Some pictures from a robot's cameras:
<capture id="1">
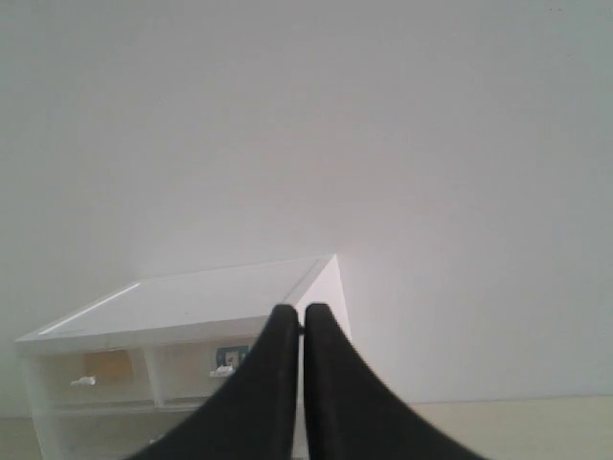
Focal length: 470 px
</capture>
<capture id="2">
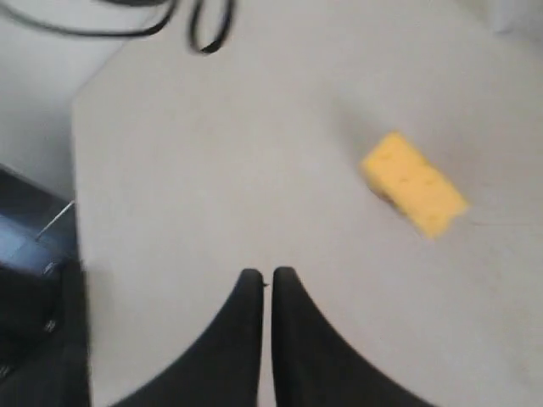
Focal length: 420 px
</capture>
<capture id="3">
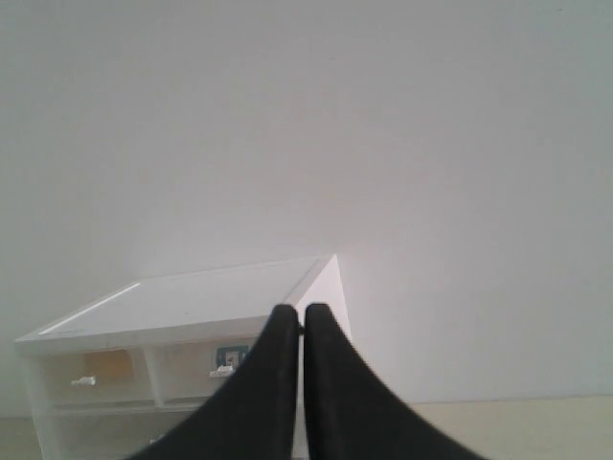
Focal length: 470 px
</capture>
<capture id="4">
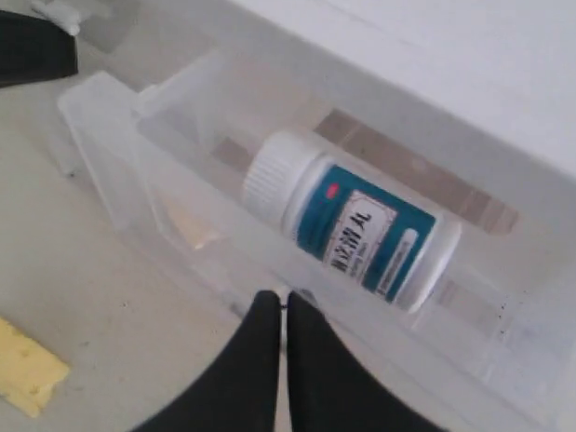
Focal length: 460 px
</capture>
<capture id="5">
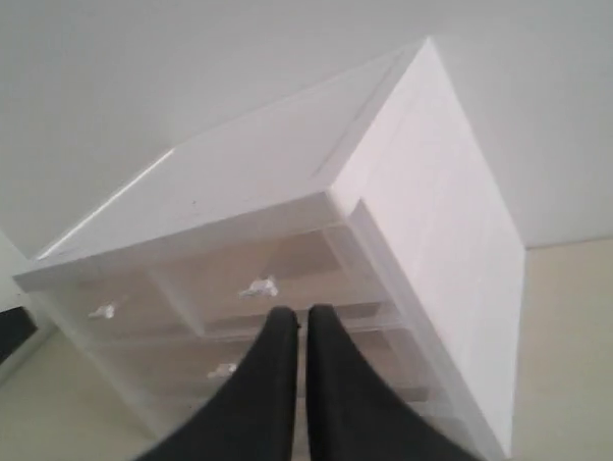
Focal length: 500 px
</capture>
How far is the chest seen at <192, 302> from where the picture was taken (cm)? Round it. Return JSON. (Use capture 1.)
{"result_cm": 59}
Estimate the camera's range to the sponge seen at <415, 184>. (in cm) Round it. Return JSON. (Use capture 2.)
{"result_cm": 28}
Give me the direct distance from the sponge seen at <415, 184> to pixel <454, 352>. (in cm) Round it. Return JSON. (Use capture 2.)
{"result_cm": 10}
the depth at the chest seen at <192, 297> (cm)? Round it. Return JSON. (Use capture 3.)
{"result_cm": 62}
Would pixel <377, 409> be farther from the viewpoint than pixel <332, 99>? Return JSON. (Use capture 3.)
{"result": false}
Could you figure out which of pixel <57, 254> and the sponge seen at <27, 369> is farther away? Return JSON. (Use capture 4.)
{"result": "pixel <57, 254>"}
